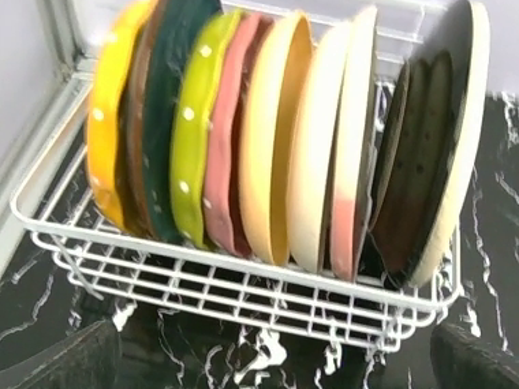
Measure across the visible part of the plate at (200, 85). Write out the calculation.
Real size ≈ 15.4 cm
Opposite edges: (183, 233), (216, 16)
Size in the image = √((216 - 183)² + (233 - 16)²) = 219 px
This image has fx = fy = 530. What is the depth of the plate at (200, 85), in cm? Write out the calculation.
Depth = focal length · real size / size in the image = 530 · 15.4 / 219 = 37.3 cm
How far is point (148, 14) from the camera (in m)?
0.357
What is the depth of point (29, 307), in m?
0.440
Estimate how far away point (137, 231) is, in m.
0.405
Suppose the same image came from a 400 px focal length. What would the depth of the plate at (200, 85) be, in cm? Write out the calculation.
Depth = focal length · real size / size in the image = 400 · 15.4 / 219 = 28.1 cm
